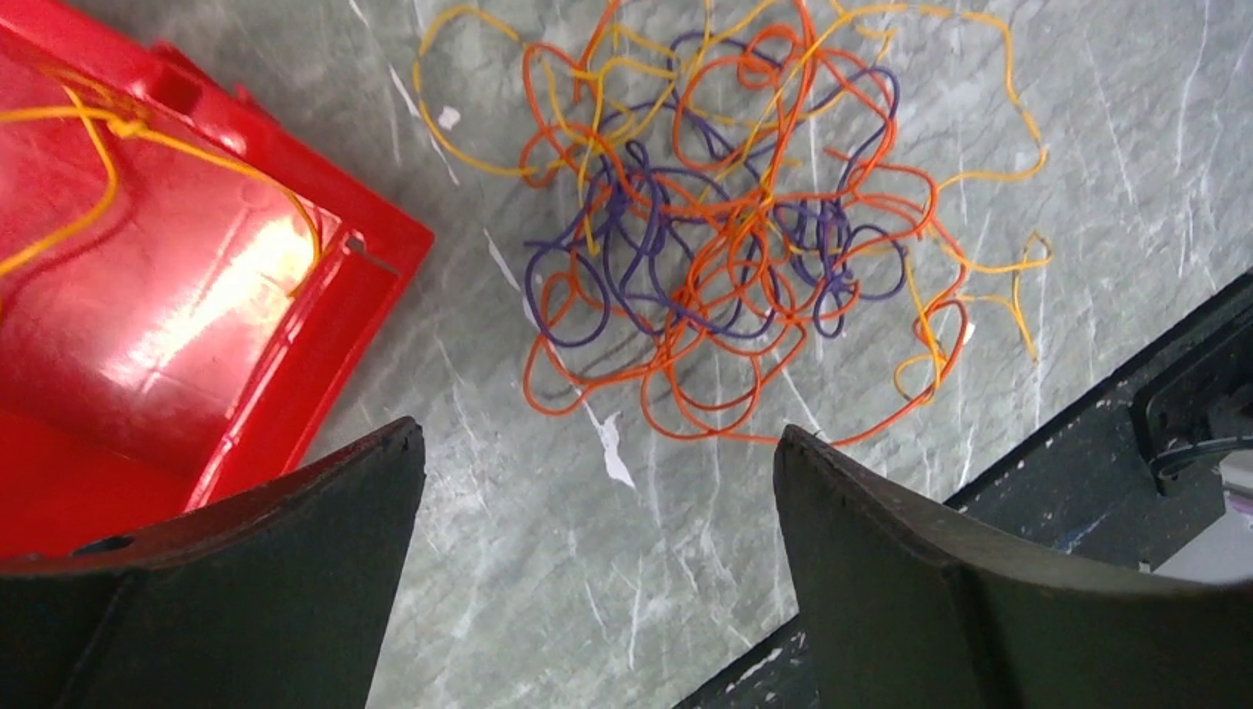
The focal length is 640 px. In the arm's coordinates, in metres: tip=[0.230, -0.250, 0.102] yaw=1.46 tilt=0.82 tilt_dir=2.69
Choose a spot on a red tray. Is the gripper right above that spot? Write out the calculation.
Red tray: at (176, 368)
Spot straight below the gripper: (524, 375)
Gap right in the picture ≈ -0.109 m
Gap up in the picture ≈ 0.006 m
Picture right, in the arm's axes = (cos(yaw), sin(yaw)) = (cos(1.46), sin(1.46)) = (0.111, 0.994)
Picture up, in the arm's axes = (-sin(yaw), cos(yaw)) = (-0.994, 0.111)
Move = gap right × picture right + gap up × picture up = -0.109 × (0.111, 0.994) + 0.006 × (-0.994, 0.111) = (-0.018, -0.108) m
New position = tip + move = (0.230, -0.250) + (-0.018, -0.108) = (0.212, -0.358) m
Distance to move = √((-0.018)² + (-0.108)²) = 0.109 m
Lined up (within 0.02 m)? 0.109 ≥ 0.02, so no
